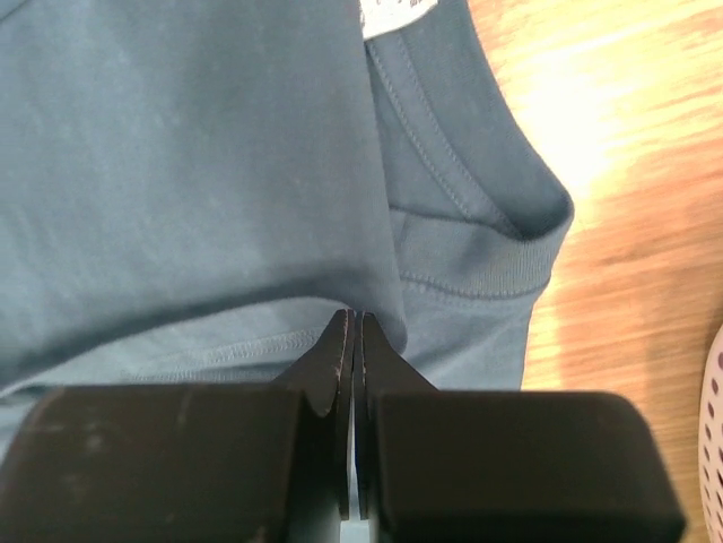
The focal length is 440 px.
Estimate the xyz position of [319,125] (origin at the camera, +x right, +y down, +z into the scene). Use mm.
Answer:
(-14, -47, 142)

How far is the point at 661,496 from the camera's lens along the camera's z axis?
0.030 m

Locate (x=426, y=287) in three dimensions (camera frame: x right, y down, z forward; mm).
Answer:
(23, 6, 160)

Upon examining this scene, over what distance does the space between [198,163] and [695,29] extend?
16.1cm

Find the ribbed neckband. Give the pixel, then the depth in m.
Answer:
(497, 260), 0.152 m

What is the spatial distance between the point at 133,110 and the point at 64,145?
3.1 cm

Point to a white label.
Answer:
(390, 15)

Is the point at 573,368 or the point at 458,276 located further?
the point at 573,368

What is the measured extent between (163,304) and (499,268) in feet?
0.431

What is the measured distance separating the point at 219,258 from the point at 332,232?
0.046 m

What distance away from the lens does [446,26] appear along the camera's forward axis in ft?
0.430

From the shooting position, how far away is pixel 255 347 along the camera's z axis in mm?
182

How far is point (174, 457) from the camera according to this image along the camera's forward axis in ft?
0.104

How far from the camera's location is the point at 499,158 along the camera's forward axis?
14.3 centimetres

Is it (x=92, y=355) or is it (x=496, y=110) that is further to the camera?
(x=92, y=355)

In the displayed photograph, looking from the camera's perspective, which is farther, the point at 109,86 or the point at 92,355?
the point at 92,355

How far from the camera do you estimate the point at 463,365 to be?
177 mm

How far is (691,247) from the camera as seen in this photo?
0.157 meters

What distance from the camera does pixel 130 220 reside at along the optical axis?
0.164 meters
